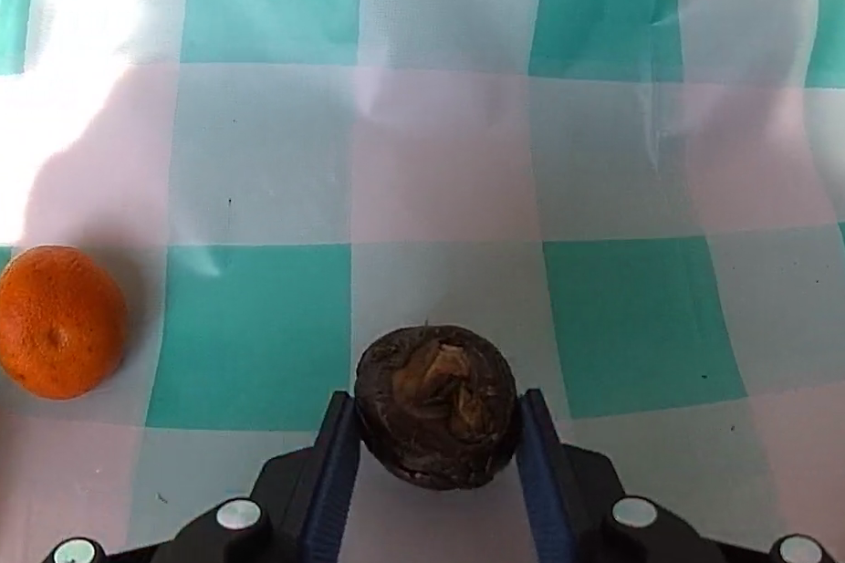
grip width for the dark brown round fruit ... 33 mm.
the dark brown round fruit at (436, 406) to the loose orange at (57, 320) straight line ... 94 mm.
